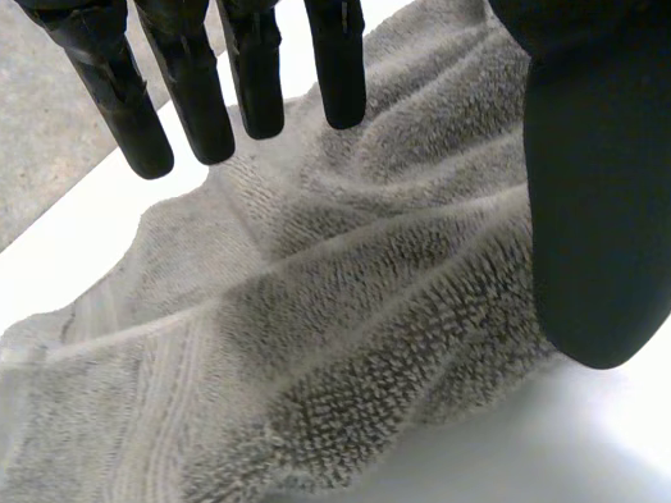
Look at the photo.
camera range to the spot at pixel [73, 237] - 555 millimetres.
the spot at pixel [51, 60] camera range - 625 millimetres.
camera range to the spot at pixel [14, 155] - 625 millimetres.
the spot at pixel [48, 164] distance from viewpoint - 646 millimetres.
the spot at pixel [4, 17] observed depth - 589 millimetres.
